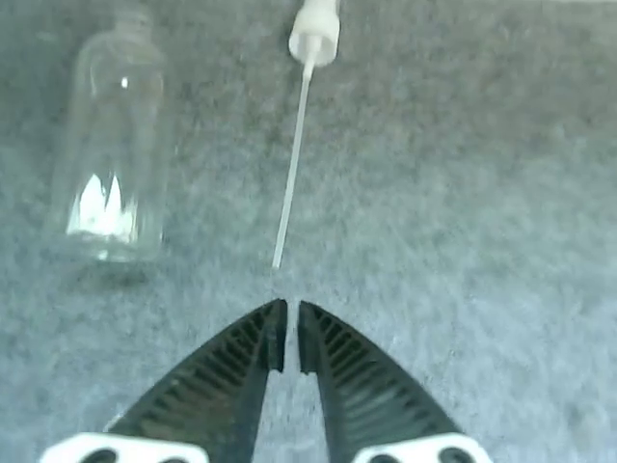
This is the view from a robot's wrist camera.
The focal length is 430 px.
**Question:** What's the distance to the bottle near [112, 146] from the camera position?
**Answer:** 21.1cm

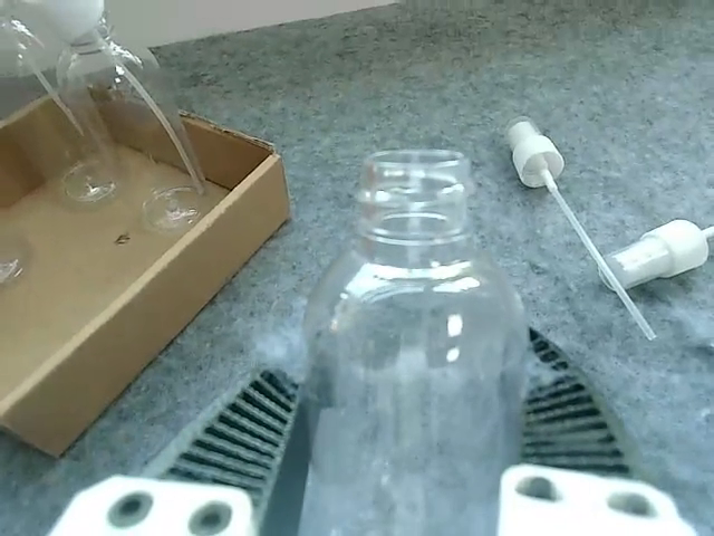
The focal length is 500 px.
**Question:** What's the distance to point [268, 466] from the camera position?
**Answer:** 9.1cm

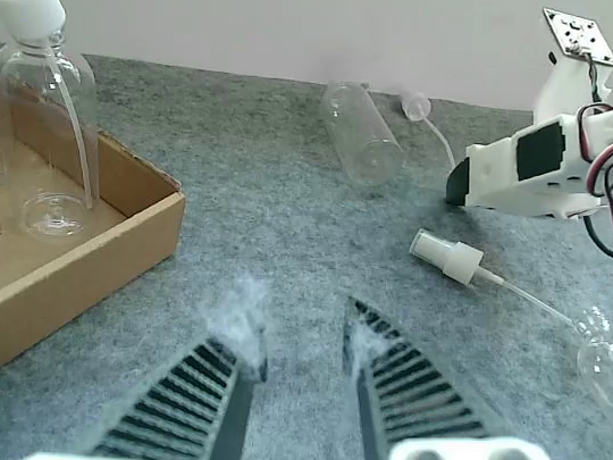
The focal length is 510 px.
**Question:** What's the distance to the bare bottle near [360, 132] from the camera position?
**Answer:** 40.2cm

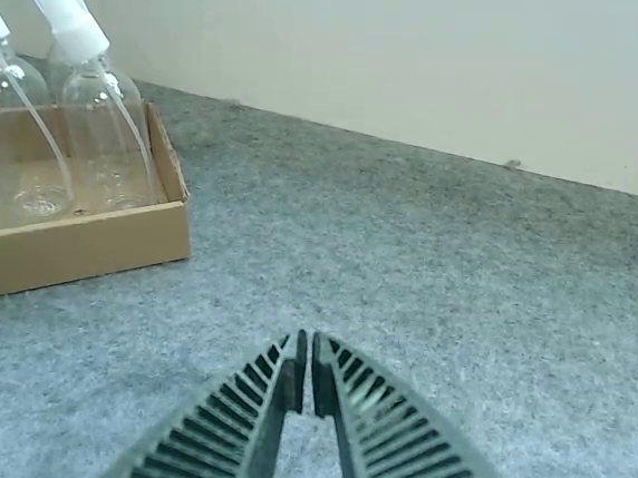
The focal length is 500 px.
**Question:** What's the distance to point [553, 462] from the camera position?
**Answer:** 22.0cm

